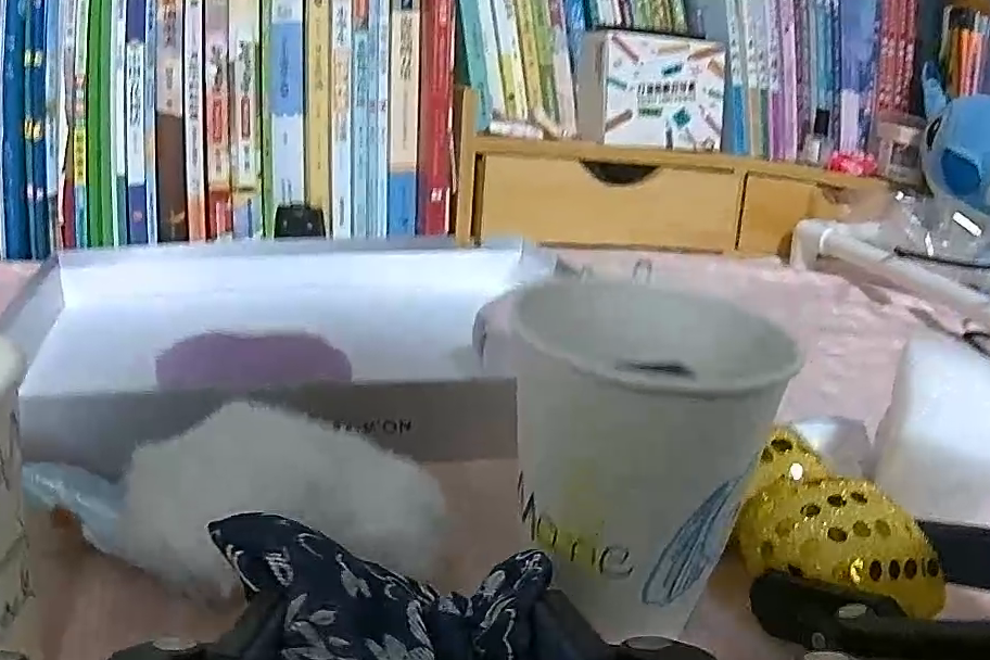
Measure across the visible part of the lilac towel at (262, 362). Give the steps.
Actual size ≈ 7.9 cm
Endpoints: (155, 362), (348, 362)
Apparent size = 348 − 155 = 193 px
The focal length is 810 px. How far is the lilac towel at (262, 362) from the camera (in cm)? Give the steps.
Depth = focal length × actual size ÷ apparent size = 810 × 7.9 ÷ 193 = 33.2 cm
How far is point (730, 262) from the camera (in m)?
0.620
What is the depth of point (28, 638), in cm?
17.0
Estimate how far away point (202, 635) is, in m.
0.212
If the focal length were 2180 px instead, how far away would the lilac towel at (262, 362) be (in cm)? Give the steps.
Depth = focal length × actual size ÷ apparent size = 2180 × 7.9 ÷ 193 = 89.2 cm
